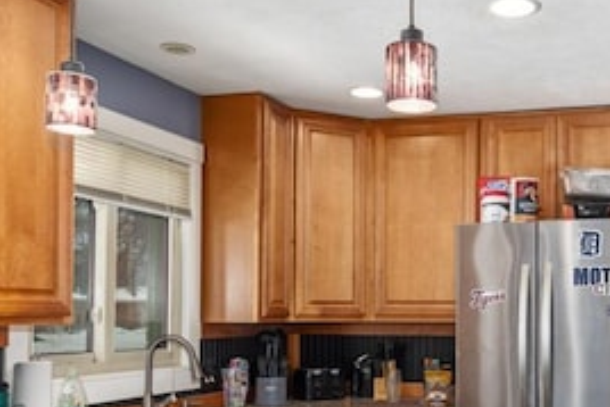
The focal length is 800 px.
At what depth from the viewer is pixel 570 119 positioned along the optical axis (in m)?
3.79

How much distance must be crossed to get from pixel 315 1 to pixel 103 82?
1065mm

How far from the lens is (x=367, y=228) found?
164 inches

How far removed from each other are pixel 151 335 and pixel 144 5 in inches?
57.7

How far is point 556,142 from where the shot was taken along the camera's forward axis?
3.80m

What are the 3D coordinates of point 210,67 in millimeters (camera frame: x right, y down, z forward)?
(-360, -544, 3540)

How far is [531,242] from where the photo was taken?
11.0ft

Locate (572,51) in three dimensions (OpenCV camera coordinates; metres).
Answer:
(1.01, -0.58, 3.01)

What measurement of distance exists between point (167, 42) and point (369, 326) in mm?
1832

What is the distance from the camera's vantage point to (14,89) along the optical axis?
2.49 m

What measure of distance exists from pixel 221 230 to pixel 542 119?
1.62 m

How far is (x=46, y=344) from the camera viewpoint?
10.3 ft

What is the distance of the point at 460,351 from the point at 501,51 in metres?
1.29

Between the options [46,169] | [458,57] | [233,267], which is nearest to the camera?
[46,169]

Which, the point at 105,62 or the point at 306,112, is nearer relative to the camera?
the point at 105,62

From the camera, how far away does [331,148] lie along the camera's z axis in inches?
165

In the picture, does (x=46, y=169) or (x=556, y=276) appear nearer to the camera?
(x=46, y=169)

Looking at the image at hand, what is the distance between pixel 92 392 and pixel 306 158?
1.53 m

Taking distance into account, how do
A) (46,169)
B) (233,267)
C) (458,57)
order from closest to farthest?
(46,169) < (458,57) < (233,267)

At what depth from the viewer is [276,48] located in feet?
10.6

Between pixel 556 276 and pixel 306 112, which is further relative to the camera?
pixel 306 112

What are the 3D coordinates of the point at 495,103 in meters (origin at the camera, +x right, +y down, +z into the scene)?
(0.90, -0.48, 3.80)

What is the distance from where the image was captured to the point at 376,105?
3.96m
